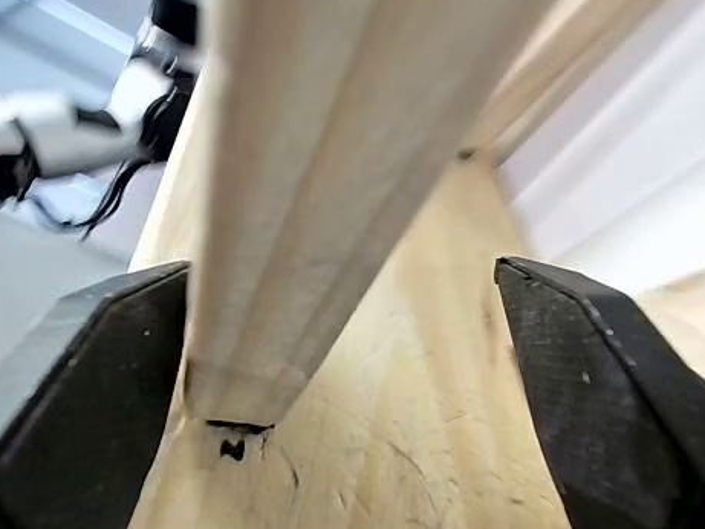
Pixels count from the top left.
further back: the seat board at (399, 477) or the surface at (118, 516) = The seat board at (399, 477)
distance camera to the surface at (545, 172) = 21 cm
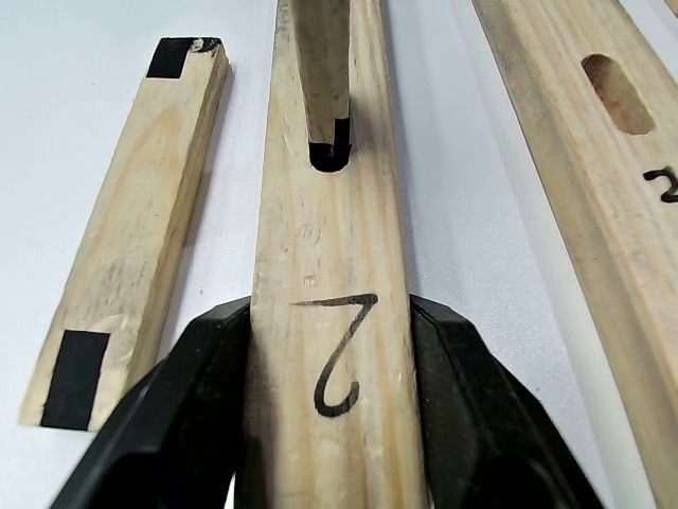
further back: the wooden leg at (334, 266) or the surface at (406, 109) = The surface at (406, 109)
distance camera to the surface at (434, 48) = 16 cm
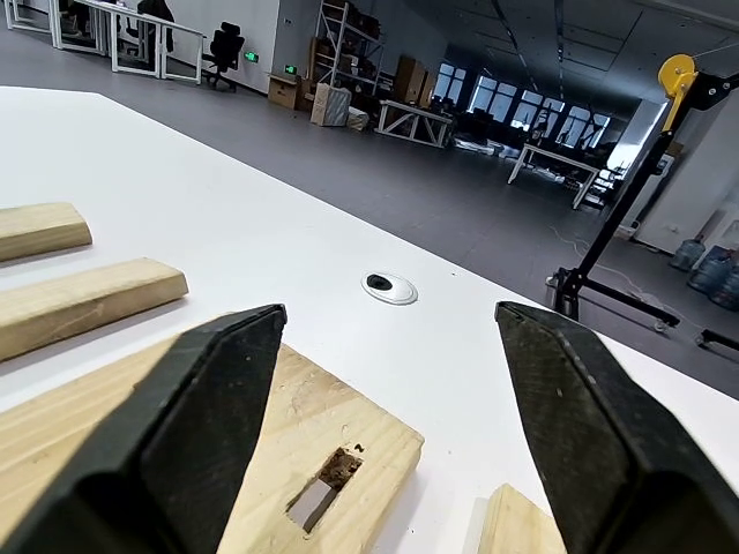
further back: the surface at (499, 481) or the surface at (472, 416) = The surface at (472, 416)
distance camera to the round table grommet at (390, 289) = 35 cm
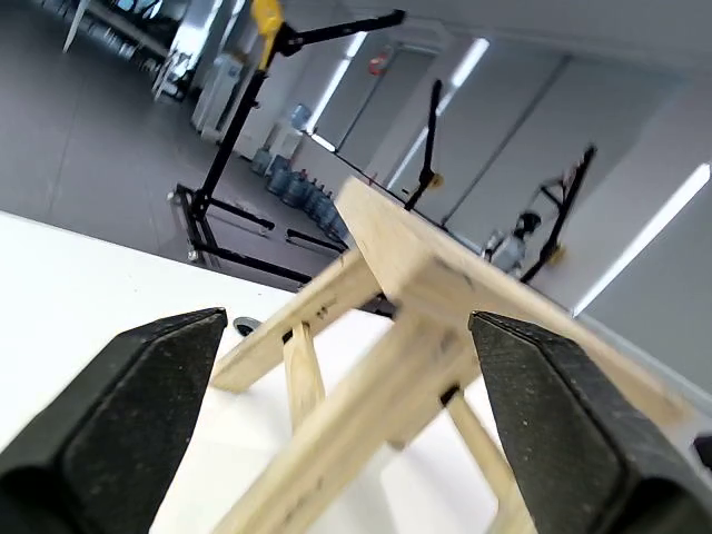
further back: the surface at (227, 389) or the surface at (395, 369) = The surface at (227, 389)
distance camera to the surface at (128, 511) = 6 cm
